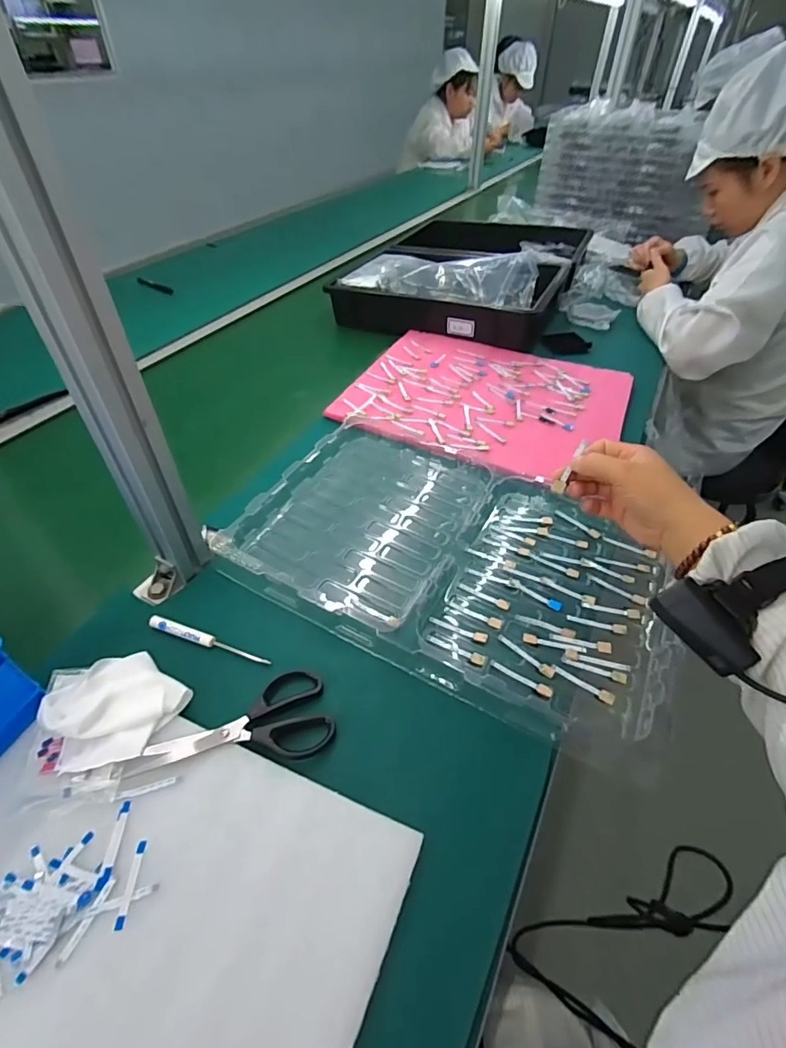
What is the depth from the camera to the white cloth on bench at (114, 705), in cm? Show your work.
Edge pixels: (49, 735), (181, 683)
True size across the view ≈ 12.0 cm
Size in the image = √((181 - 49)² + (735 - 683)²) = 142 px
Focal length ≈ 490 px
Distance from the camera = focal length × true size / size in the image = 490 × 12.0 / 142 = 41.4 cm
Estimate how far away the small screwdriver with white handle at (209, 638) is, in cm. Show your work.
Edge pixels: (148, 619), (270, 664)
True size across the view ≈ 12.7 cm
Size in the image = √((270 - 148)² + (664 - 619)²) = 130 px
Distance from the camera = focal length × true size / size in the image = 490 × 12.7 / 130 = 47.9 cm
